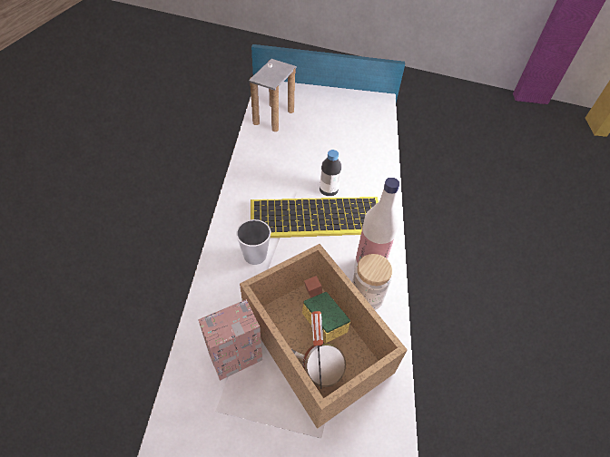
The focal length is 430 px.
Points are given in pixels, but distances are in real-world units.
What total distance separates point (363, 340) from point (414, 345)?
91.0cm

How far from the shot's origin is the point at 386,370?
0.829 metres

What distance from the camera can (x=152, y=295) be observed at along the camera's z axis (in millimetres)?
1868

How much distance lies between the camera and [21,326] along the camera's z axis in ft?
5.769

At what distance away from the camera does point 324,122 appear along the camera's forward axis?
1.448 metres

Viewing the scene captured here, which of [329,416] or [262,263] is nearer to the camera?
[329,416]

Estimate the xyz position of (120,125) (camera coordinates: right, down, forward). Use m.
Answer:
(-1.074, -0.601, 2.572)

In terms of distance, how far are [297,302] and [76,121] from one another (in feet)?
7.213

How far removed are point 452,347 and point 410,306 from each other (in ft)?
0.799

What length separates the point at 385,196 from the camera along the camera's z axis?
85.8 cm

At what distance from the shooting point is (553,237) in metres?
2.167

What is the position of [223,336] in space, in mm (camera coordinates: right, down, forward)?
(-145, 194, 779)

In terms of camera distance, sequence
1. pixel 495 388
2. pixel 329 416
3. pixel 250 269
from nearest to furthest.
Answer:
pixel 329 416 → pixel 250 269 → pixel 495 388

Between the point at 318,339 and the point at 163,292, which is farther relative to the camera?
the point at 163,292

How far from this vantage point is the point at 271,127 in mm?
1399

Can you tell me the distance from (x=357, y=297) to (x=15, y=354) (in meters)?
1.482

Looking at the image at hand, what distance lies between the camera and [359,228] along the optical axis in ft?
3.735
